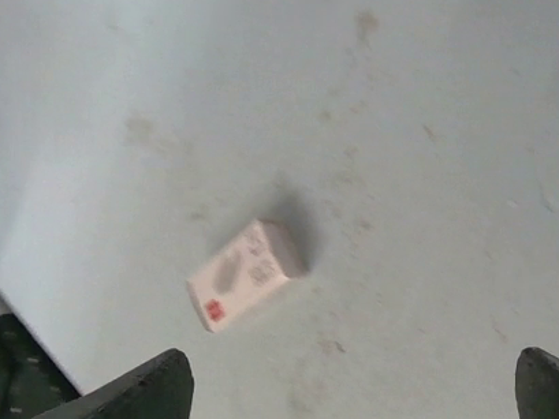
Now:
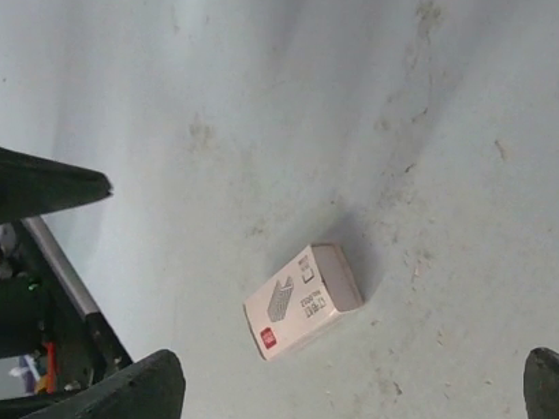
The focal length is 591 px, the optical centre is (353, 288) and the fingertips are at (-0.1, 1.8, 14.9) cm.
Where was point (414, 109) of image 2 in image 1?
[354, 102]
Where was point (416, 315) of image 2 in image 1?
[356, 279]
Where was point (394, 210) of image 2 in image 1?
[335, 189]
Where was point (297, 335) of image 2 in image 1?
[243, 304]
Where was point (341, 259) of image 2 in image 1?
[284, 235]
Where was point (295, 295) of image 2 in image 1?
[243, 267]
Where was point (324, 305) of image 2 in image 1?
[273, 273]
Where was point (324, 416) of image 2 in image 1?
[267, 382]
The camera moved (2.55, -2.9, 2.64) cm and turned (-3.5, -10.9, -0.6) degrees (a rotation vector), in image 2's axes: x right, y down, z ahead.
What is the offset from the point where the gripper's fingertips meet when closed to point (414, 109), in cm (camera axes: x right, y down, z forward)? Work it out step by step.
Same point in image 1: (354, 102)
Lens distortion: small
With the camera's turn undone = (354, 102) rotated by (3.5, 10.9, 0.6) degrees = (471, 58)
Parallax in x = 471 − 414 = 57 px
Pixels from centre = 471 − 353 = 118 px
Depth = (focal length × move right − pixels from centre × move ahead) ÷ parallax = (591 × 2.55 − 118 × 2.64) ÷ 57 = (1507.05 − 311.52) ÷ 57 = 1195.53 ÷ 57 = 21.0 cm
Right of the camera = (x − centre x) × depth ÷ focal length = (414 − 353) × 21.0 ÷ 591 = 2.2 cm
Down from the camera = (y − centre y) × depth ÷ focal length = (109 − 288) × 21.0 ÷ 591 = -6.4 cm
Offset = (right, down, depth) − fingertips = (2.2, -6.4, 21.0) − (-0.1, 1.8, 14.9) = (2.3, -8.2, 6.1) cm
Would the fingertips close on that exact spot? no
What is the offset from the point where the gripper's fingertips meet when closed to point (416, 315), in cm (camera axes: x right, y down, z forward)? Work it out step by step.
Same point in image 1: (356, 279)
Lens distortion: small
With the camera's turn undone = (356, 279) rotated by (3.5, 10.9, 0.6) degrees = (470, 243)
Parallax in y = 243 − 315 = -72 px
Pixels from centre = 243 − 288 = -45 px
Depth = (focal length × move down − pixels from centre × move ahead) ÷ parallax = (591 × (-2.9) − (-45) × 2.64) ÷ (-72) = (-1713.9 − (-118.8)) ÷ (-72) = -1595.1 ÷ (-72) = 22.2 cm
Right of the camera = (x − centre x) × depth ÷ focal length = (416 − 353) × 22.2 ÷ 591 = 2.4 cm
Down from the camera = (y − centre y) × depth ÷ focal length = (315 − 288) × 22.2 ÷ 591 = 1.0 cm
Offset = (right, down, depth) − fingertips = (2.4, 1.0, 22.2) − (-0.1, 1.8, 14.9) = (2.5, -0.8, 7.3) cm
Would the fingertips close on that exact spot? no
